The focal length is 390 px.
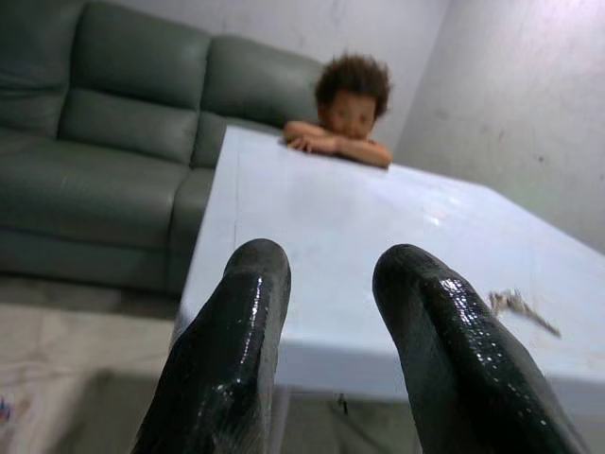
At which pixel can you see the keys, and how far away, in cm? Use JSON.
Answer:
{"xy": [519, 305], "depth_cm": 41.2}

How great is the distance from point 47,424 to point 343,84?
1.022 meters

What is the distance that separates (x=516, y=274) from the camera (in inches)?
20.24

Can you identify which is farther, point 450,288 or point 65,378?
point 65,378

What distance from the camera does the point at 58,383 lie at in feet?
3.027

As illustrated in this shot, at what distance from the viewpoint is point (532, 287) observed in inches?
19.06

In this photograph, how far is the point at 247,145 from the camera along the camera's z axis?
81.5cm

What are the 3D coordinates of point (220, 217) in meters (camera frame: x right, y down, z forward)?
(-0.098, -0.011, 0.428)

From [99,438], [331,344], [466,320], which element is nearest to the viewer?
[466,320]

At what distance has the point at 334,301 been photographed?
32.1cm

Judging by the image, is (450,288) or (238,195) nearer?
(450,288)

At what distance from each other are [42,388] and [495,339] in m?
1.131

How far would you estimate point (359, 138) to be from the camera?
95.7 cm

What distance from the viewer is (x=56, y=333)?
1.044 metres

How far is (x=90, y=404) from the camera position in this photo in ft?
2.958

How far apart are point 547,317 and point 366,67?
2.348ft

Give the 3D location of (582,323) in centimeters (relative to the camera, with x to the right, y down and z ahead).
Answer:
(29.5, 10.5, 41.5)

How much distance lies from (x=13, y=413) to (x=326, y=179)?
2.817 ft
